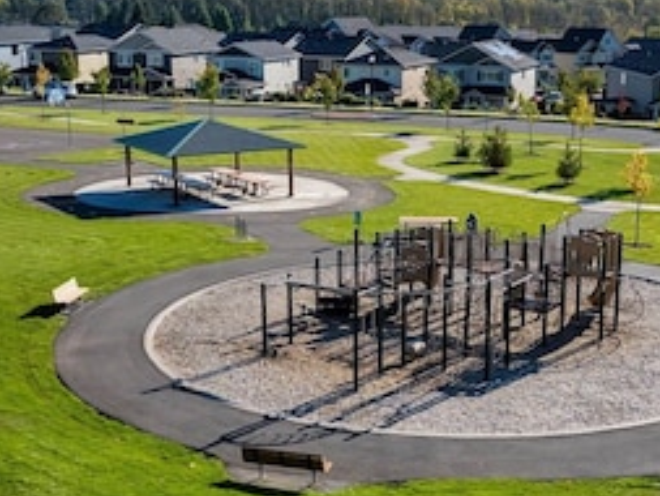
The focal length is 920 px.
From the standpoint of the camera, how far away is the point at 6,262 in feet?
108

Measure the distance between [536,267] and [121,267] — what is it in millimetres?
14421

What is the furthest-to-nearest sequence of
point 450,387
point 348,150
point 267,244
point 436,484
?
point 348,150 > point 267,244 > point 450,387 > point 436,484

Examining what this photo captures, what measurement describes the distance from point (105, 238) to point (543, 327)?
60.4 feet

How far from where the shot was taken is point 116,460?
18.7 metres

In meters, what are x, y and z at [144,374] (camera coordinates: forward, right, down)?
(23.46, -4.53, 3.12)

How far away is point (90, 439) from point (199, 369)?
14.6ft

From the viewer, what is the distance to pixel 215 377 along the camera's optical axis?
2332 centimetres

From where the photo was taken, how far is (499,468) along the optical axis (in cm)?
1840

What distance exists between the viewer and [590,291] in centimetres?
2988

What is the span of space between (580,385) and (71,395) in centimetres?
1223

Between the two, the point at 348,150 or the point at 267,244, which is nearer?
the point at 267,244

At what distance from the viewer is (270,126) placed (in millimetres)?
76394

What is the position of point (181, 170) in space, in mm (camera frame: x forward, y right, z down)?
(53419, -8377, -4428)

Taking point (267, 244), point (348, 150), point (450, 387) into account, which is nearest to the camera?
point (450, 387)

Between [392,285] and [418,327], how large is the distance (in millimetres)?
1500

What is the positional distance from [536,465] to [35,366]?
12.8m

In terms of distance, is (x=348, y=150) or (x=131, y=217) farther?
(x=348, y=150)

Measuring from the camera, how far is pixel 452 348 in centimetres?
2543

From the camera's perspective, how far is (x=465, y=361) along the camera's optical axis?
24.5 m

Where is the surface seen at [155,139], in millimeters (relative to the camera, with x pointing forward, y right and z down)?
(43912, -8098, -5106)

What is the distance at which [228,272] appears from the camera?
106 feet

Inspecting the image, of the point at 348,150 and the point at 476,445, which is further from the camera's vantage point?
the point at 348,150
